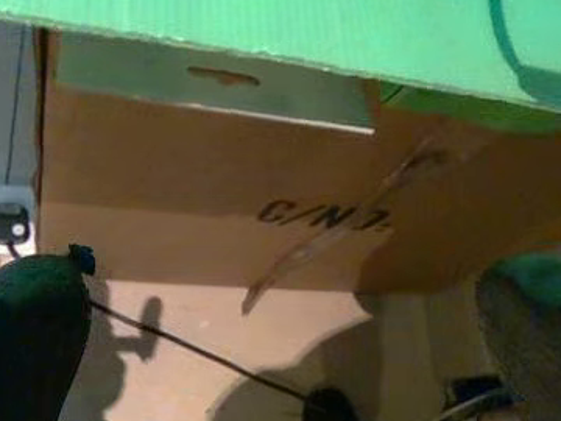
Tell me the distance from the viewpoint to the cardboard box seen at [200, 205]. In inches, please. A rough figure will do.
approximately 20 in

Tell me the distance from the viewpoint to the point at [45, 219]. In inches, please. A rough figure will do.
approximately 21 in

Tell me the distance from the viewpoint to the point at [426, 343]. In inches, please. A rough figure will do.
approximately 34 in

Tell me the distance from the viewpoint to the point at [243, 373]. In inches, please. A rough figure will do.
approximately 30 in

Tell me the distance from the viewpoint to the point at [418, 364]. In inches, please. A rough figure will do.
approximately 33 in

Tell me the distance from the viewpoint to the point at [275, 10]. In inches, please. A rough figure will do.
approximately 7 in

